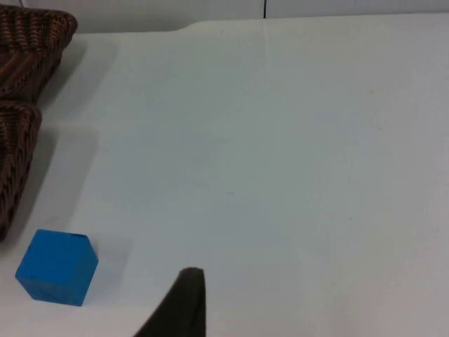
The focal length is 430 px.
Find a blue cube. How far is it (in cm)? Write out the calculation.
Location: (59, 261)
Edge pixels: (44, 300), (69, 233)
Span in pixels = sqrt((69 - 44)^2 + (300 - 233)^2) = 72 px
Physical span ≈ 6.8 cm
Distance = focal length * physical span / span in pixels = 430 * 6.8 / 72 = 40.6 cm
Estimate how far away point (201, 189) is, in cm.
49.3
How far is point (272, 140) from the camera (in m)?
0.542
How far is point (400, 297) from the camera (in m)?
0.406
